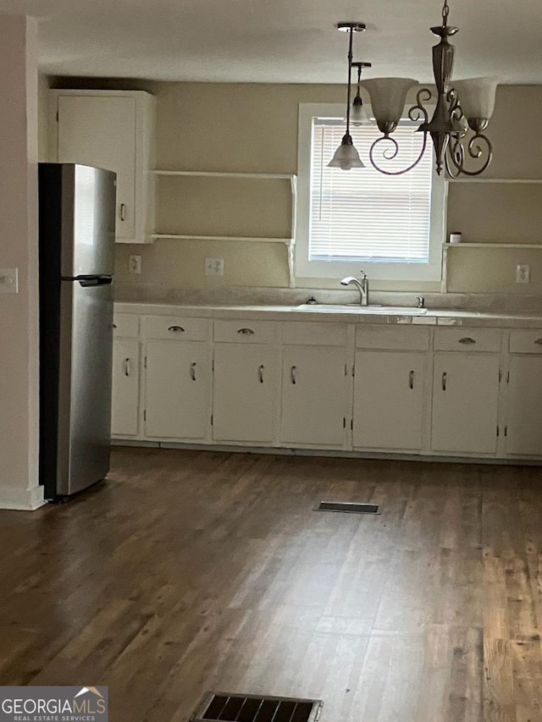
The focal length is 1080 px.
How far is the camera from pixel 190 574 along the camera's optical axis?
4.29 meters

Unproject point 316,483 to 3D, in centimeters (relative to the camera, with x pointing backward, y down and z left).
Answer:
(-602, 69, -25)

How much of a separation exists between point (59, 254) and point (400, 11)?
76.6 inches

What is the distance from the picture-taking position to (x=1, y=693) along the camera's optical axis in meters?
3.09

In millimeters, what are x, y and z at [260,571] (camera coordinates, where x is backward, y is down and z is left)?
(-4359, 853, 43)

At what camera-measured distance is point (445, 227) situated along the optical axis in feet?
22.9

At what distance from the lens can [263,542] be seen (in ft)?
15.7

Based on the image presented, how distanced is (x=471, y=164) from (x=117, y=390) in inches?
106

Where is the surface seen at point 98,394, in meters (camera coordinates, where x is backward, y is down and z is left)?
(-5.61, 0.18, 0.90)

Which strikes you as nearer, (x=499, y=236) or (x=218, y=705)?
(x=218, y=705)

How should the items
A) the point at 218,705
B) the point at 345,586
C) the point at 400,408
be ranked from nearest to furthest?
the point at 218,705 → the point at 345,586 → the point at 400,408

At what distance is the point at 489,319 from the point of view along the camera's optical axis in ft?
21.1

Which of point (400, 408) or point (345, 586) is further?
point (400, 408)

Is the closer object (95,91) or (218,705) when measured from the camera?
(218,705)

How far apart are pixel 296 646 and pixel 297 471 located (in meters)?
2.83

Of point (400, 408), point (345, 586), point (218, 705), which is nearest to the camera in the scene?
point (218, 705)

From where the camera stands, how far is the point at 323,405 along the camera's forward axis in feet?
21.8

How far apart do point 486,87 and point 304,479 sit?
3089 millimetres

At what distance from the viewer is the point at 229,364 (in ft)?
22.0

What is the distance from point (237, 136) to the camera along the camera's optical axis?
715cm

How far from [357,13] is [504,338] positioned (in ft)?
8.05

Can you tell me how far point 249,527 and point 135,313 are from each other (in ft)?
7.25

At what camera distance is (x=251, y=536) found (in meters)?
4.88
